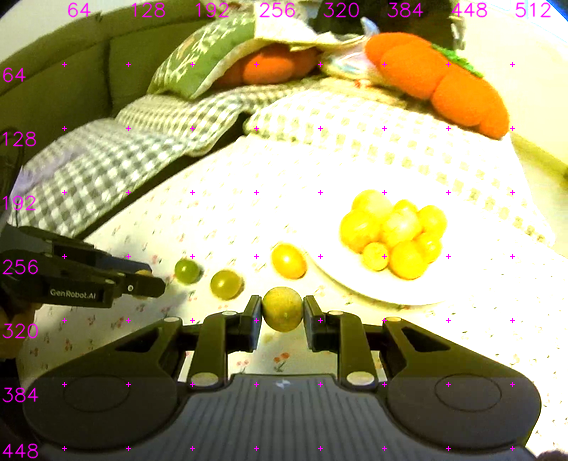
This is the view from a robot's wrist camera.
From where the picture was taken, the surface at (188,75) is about 47 centimetres away.
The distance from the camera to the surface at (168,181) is 41 centimetres.
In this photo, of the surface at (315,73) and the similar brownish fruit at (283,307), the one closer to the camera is the similar brownish fruit at (283,307).
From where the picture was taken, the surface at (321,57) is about 58 centimetres away.
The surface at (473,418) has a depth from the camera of 3 centimetres.
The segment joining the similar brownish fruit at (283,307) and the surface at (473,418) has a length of 10 centimetres.
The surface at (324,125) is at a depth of 42 centimetres.
